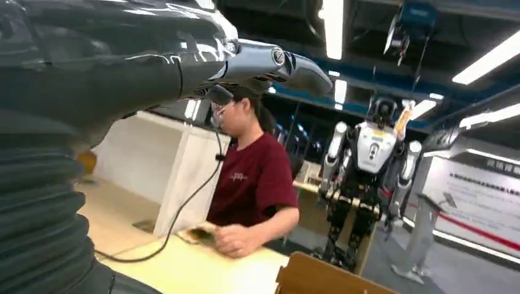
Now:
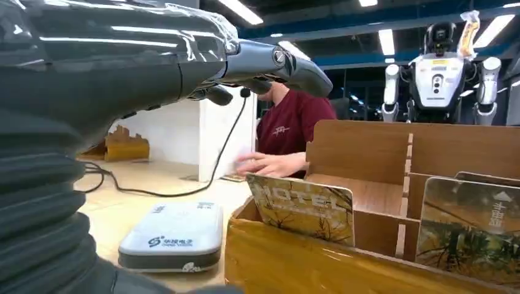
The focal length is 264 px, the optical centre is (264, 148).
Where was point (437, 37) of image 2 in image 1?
[382, 111]
